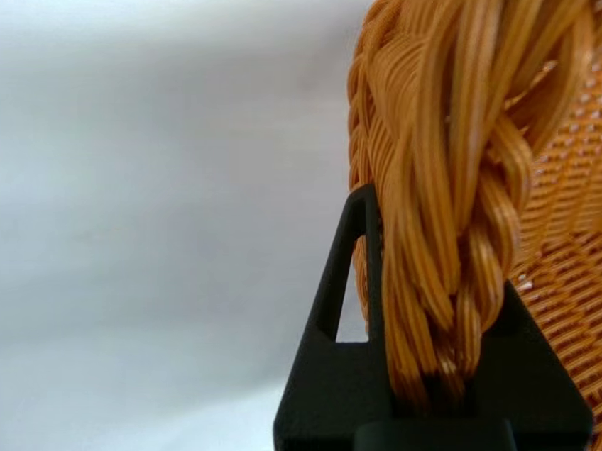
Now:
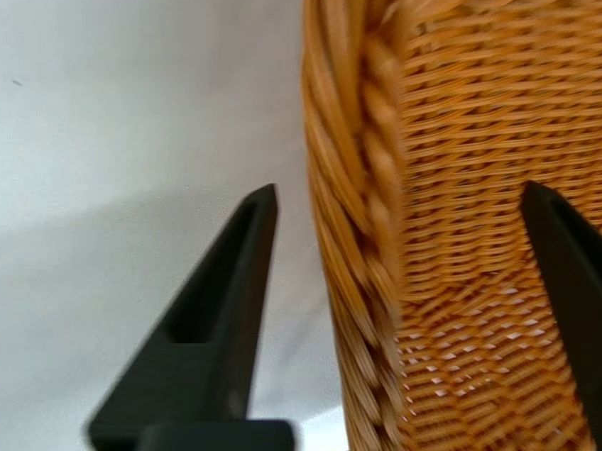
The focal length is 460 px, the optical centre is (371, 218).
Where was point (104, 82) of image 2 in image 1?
[256, 104]
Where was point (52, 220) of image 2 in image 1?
[203, 192]
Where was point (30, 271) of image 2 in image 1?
[179, 226]
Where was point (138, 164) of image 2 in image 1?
[262, 161]
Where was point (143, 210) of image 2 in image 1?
[258, 194]
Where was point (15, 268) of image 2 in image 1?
[171, 223]
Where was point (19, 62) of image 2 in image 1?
[213, 86]
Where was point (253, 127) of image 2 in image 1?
[338, 146]
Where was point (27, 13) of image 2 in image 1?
[226, 57]
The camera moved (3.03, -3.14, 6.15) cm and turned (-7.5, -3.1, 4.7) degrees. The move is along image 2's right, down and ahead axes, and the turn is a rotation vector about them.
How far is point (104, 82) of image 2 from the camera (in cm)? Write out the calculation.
In image 1: (256, 104)
Lens distortion: small
Corrected for the turn = (256, 104) rotated by (7.5, 3.1, -4.7) degrees = (266, 49)
Disparity in x = 266 - 104 = 162 px
Pixels from centre = 266 - 371 = -105 px
Depth = (focal length × move right - pixels from centre × move ahead) / disparity = (460 × 3.03 - (-105) × 6.15) / 162 = (1393.8 - (-645.75)) / 162 = 2039.55 / 162 = 12.6 cm
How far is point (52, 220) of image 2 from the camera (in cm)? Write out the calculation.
In image 1: (203, 192)
Lens distortion: small
Corrected for the turn = (203, 192) rotated by (7.5, 3.1, -4.7) degrees = (225, 145)
Disparity in x = 225 - 52 = 173 px
Pixels from centre = 225 - 371 = -146 px
Depth = (focal length × move right - pixels from centre × move ahead) / disparity = (460 × 3.03 - (-146) × 6.15) / 173 = (1393.8 - (-897.9)) / 173 = 2291.7 / 173 = 13.2 cm
